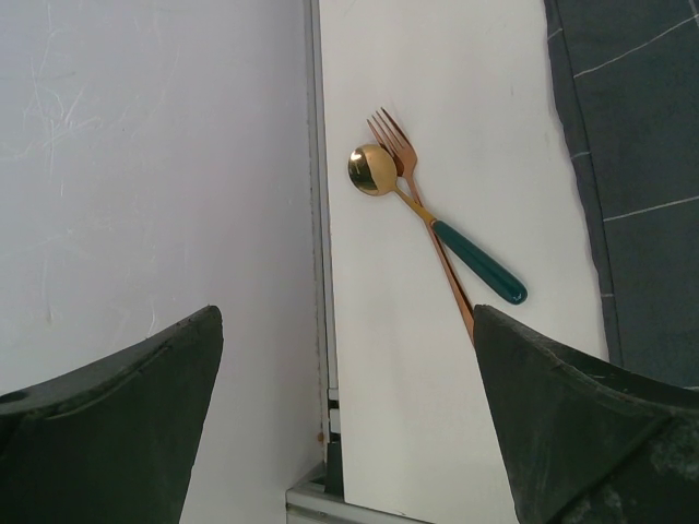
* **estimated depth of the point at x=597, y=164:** 25.6 cm.
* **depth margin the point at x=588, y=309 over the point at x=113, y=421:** 17.5 cm.
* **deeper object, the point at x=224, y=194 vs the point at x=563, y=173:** The point at x=224, y=194.
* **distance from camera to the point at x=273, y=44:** 47.7 cm.
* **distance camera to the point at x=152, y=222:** 34.1 cm.
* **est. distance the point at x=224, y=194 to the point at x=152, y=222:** 7.6 cm.
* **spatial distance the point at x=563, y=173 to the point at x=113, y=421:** 27.9 cm.
